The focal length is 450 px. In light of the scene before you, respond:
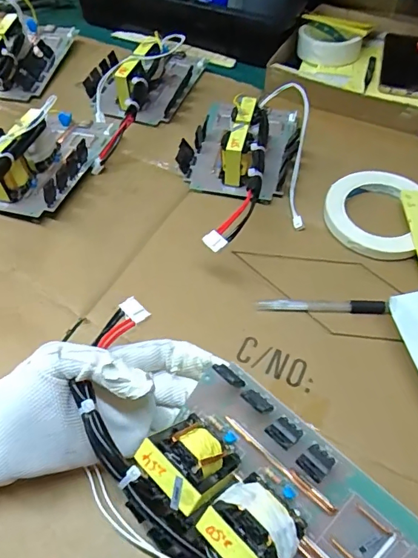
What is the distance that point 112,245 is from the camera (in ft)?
1.483

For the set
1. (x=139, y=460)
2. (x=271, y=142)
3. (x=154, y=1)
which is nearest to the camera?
(x=139, y=460)

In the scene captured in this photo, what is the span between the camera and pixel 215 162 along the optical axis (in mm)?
520

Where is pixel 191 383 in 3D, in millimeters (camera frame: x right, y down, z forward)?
(-12, 71, 309)

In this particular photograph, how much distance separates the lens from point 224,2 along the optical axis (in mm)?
677

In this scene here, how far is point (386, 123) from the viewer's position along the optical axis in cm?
57.2

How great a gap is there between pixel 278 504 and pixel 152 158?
397 millimetres

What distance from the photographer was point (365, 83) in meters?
0.602

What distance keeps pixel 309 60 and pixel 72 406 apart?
0.571 metres

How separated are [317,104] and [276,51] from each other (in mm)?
107

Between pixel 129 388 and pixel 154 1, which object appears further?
pixel 154 1

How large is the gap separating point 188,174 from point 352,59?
12.84 inches

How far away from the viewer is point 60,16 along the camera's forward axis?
0.784 meters

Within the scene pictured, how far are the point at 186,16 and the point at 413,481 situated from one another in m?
0.659

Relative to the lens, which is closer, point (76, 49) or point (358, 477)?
point (358, 477)

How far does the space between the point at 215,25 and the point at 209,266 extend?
42.9 cm

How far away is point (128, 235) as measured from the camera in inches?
18.23

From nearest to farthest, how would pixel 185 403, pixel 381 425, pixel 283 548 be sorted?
1. pixel 283 548
2. pixel 185 403
3. pixel 381 425

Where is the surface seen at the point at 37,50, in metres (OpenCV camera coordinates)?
(-0.240, -0.320, 0.629)

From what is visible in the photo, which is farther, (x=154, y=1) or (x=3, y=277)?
(x=154, y=1)

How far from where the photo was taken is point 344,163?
548mm

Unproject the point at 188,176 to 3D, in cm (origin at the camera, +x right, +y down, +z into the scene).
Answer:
(-2.3, -11.7, 51.0)

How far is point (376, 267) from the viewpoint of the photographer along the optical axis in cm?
43.8
